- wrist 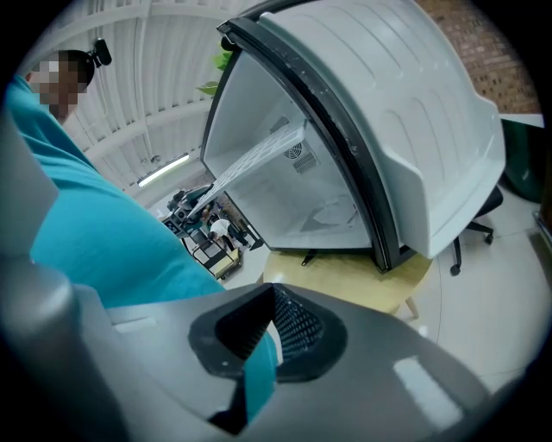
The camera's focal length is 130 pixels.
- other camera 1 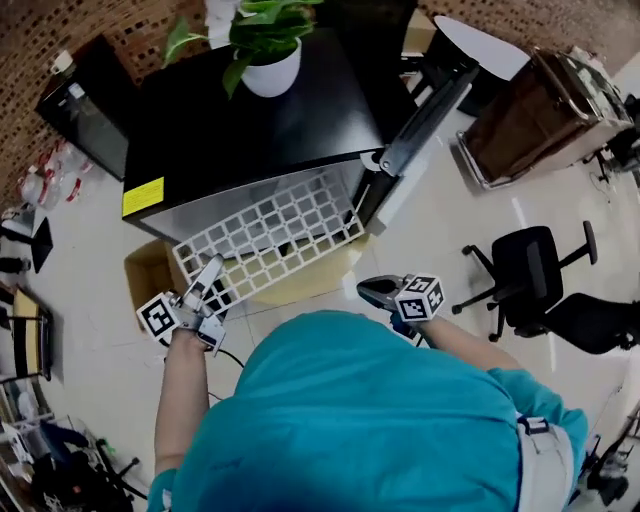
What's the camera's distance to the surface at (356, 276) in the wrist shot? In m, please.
Looks like 0.222 m.
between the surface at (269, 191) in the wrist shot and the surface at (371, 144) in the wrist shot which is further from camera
The farther one is the surface at (269, 191) in the wrist shot.
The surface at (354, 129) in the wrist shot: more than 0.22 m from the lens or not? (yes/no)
no
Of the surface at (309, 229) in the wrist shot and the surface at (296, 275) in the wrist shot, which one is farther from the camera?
I'd go with the surface at (309, 229) in the wrist shot.
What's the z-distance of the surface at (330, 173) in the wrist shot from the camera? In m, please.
That's 0.376 m.
